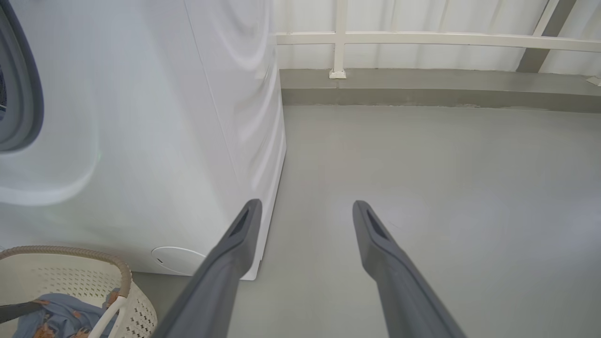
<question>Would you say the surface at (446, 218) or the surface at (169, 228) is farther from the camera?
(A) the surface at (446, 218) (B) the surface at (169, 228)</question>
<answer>(A)</answer>
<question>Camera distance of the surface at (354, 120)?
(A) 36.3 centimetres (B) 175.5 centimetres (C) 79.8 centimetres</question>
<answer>(C)</answer>
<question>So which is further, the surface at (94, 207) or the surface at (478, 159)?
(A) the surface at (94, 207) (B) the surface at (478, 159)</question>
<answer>(B)</answer>
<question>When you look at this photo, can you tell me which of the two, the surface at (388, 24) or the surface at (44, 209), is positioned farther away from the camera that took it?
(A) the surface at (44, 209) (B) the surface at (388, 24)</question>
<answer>(B)</answer>
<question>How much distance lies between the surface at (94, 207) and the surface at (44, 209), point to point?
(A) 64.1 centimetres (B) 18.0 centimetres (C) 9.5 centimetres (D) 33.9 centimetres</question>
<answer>(C)</answer>
